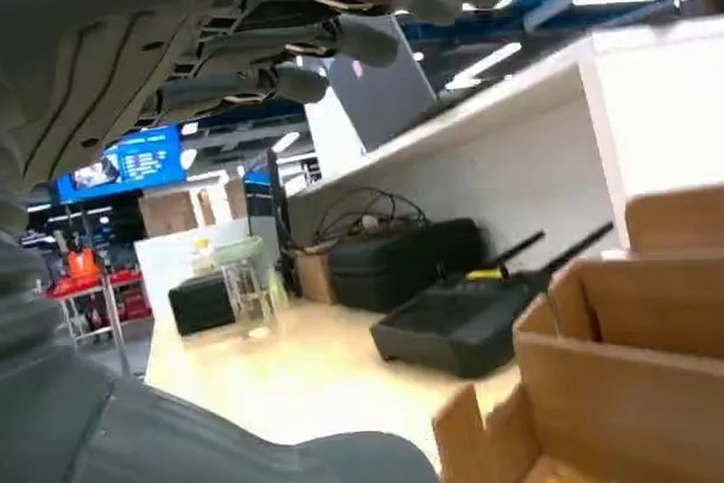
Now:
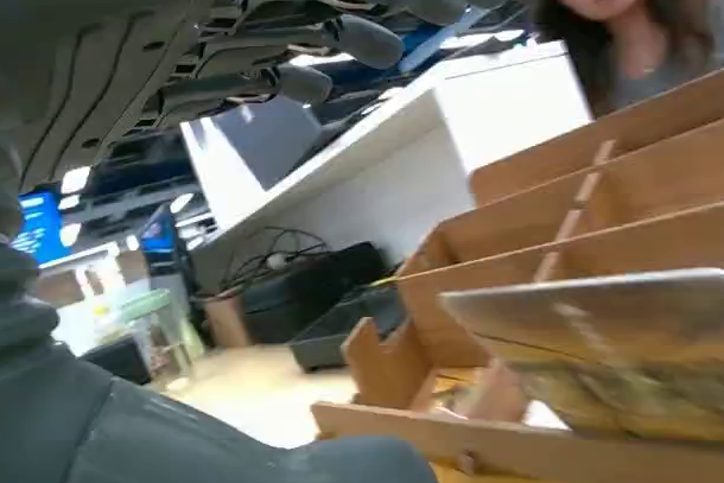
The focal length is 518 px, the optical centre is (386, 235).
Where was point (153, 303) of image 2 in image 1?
[243, 251]
